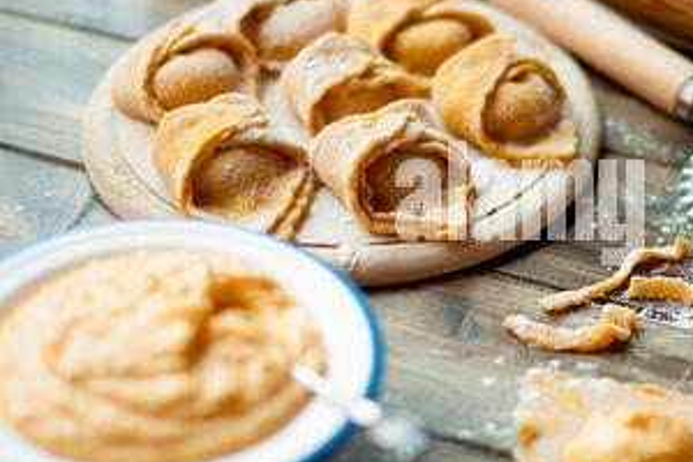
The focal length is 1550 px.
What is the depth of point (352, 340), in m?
0.509
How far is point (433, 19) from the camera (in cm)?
69.5
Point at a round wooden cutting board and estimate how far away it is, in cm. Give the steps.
Location: (329, 218)
Endpoints: (88, 167), (587, 176)
Apparent span = √((587 - 88)² + (176 - 167)²) = 499 px
Real span ≈ 20.0 cm
Distance from the camera = focal length · real span / apparent span = 1550 · 20.0 / 499 = 62.1 cm
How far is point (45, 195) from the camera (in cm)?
62.1
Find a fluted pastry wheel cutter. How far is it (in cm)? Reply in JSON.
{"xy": [671, 88], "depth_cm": 68.4}
